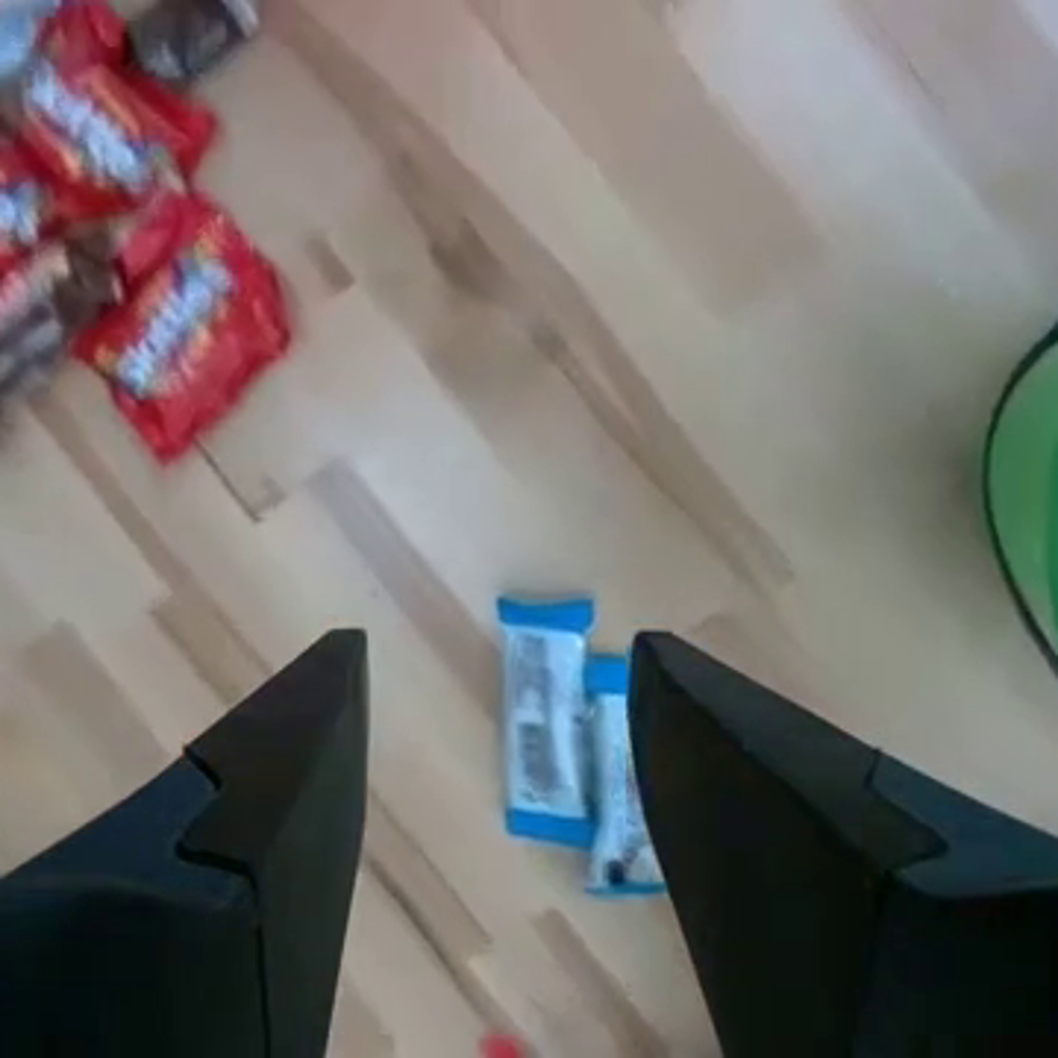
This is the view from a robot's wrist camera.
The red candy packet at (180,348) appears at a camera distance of 35 cm.
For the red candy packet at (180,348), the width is 7 cm.
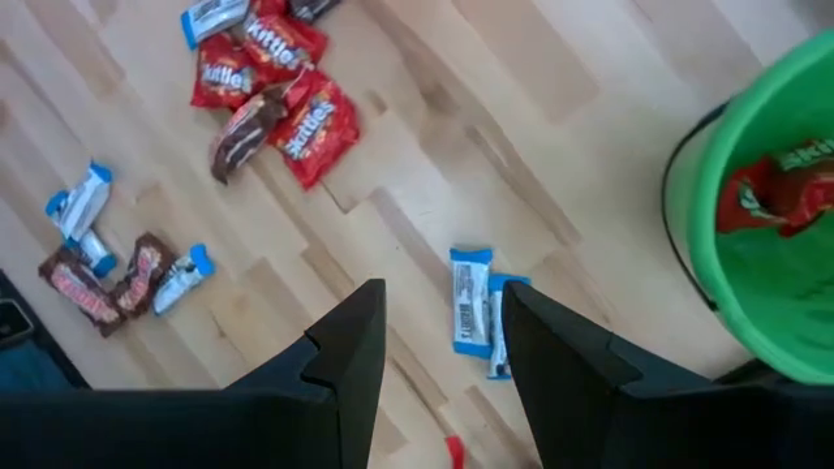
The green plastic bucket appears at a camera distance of 29 cm.
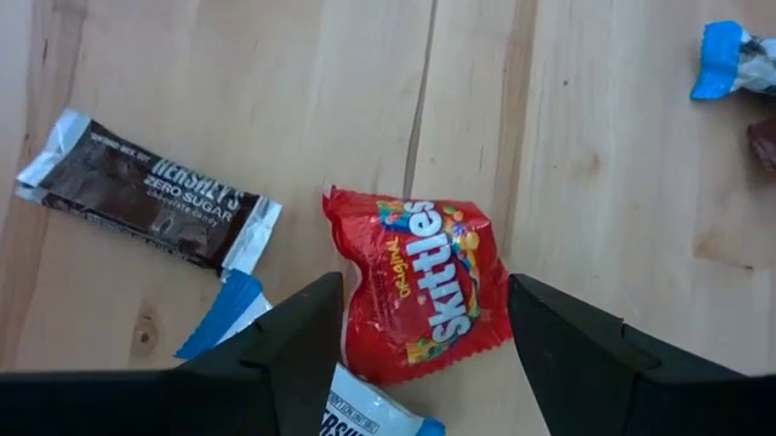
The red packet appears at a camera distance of 13 cm.
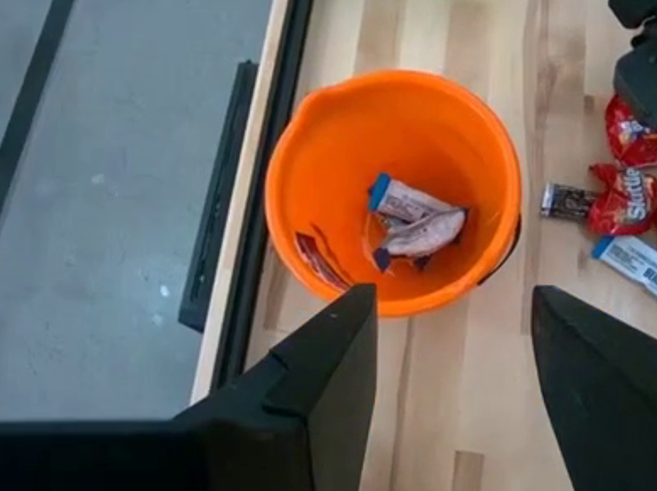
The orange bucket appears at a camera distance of 41 cm.
